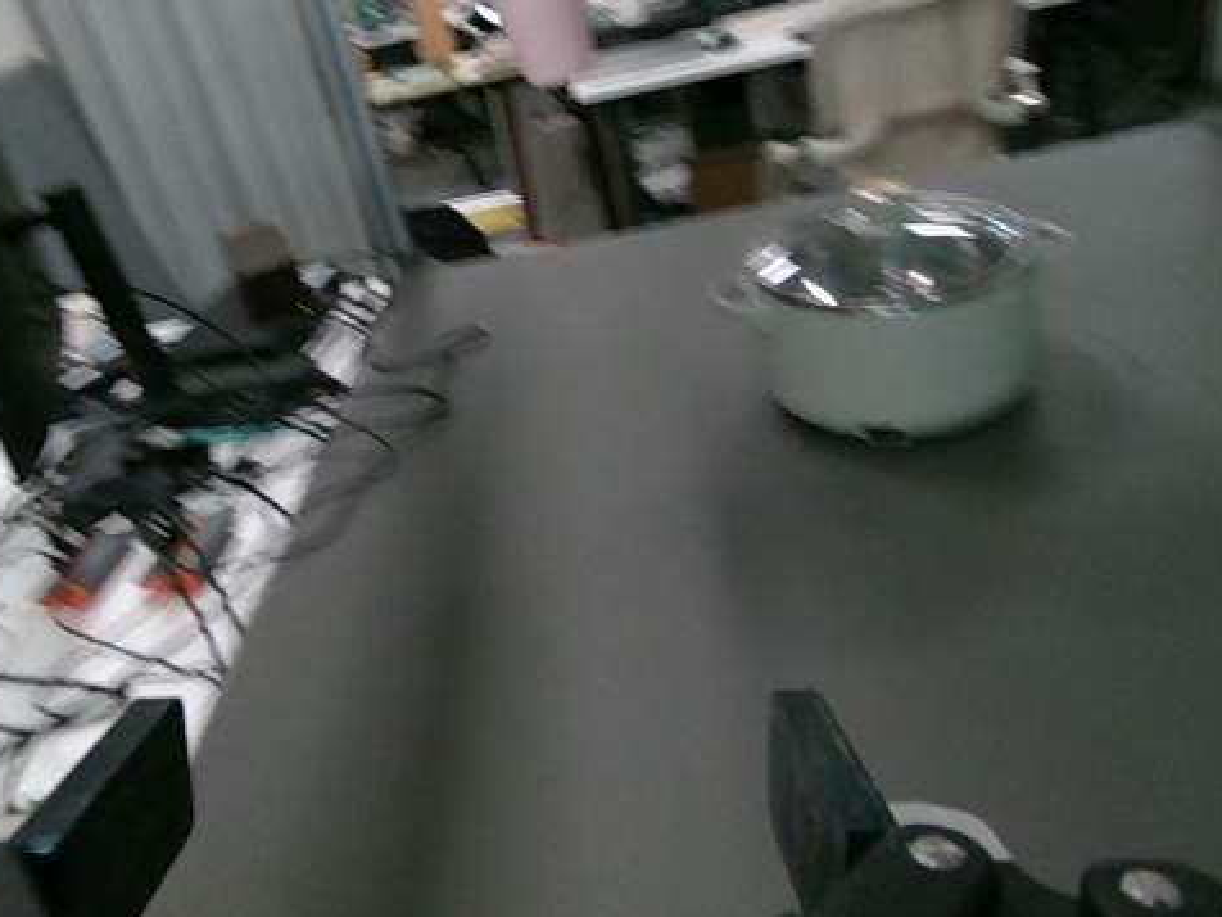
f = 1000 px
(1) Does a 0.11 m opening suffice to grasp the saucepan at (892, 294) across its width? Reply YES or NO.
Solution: NO
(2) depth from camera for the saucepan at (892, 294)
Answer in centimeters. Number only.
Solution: 79.9
